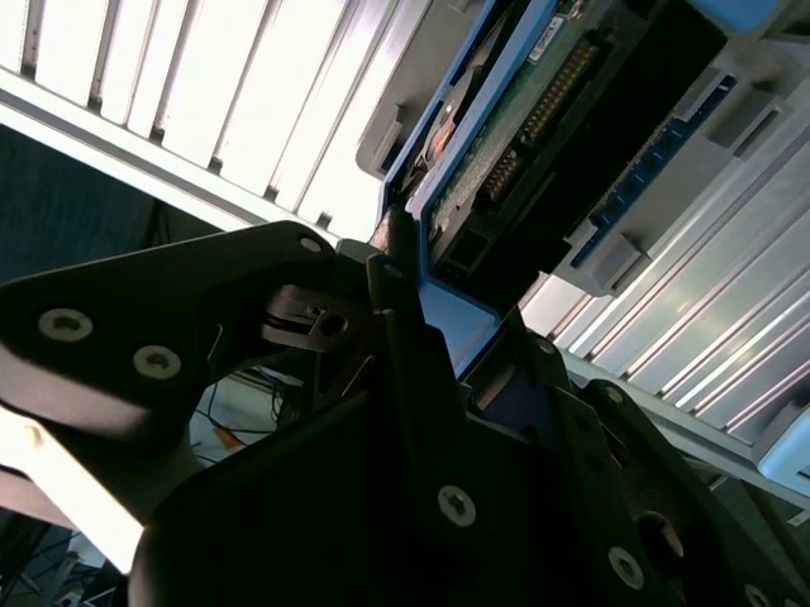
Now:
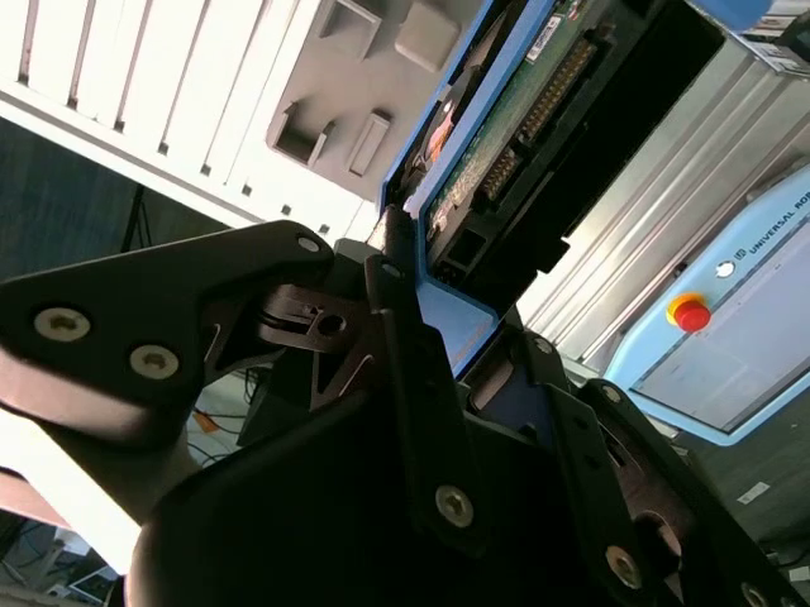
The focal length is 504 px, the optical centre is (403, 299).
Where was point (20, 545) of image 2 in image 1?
[37, 558]
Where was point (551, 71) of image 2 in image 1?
moved
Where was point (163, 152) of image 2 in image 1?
[215, 170]
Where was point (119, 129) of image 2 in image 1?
[157, 140]
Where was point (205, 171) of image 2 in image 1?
[270, 195]
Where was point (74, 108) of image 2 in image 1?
[96, 111]
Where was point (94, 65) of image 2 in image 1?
[124, 52]
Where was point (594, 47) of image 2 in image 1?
moved
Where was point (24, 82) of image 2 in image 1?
[30, 76]
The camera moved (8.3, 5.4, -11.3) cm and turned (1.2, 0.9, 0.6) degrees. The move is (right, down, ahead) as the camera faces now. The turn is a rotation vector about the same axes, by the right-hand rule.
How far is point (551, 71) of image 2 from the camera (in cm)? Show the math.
Same point in image 1: it moved, so can't triangulate
Estimated depth ≈ 11.6 cm
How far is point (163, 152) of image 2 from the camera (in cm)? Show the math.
Same point in image 1: (215, 170)
Lens distortion: small
Without the rotation = (215, 170) rotated by (-1.2, -0.9, -0.6) degrees = (206, 182)
Disparity in x = 206 - 163 = 43 px
Pixels from centre = 206 - 403 = -197 px
Depth = (focal length * move right - pixels from centre * move ahead) / disparity = (504 * 8.3 - (-197) * (-11.3)) / 43 = (4183.2 - 2226.1) / 43 = 1957.1 / 43 = 45.5 cm
